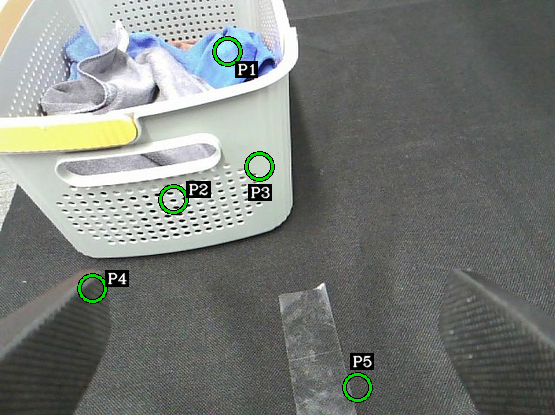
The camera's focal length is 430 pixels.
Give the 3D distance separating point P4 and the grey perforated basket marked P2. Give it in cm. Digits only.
25.6
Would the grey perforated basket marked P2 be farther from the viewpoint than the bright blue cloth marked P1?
No.
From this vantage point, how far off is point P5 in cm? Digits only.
33.9
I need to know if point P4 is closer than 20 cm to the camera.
Yes.
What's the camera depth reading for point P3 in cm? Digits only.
35.7
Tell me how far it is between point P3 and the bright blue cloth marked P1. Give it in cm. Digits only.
21.3
